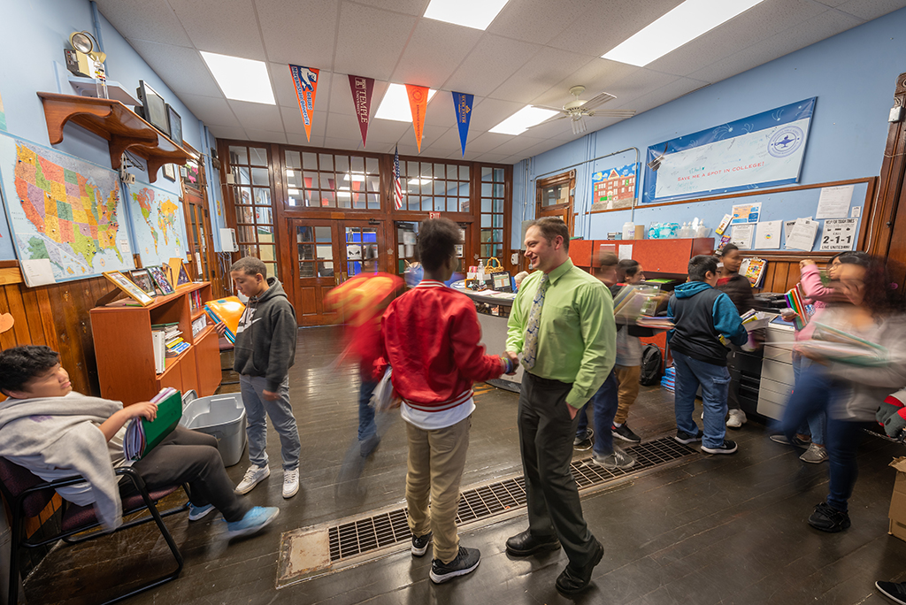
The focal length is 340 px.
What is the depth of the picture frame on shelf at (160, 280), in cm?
277.6
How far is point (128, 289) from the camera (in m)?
2.311
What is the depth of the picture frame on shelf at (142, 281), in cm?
258.8
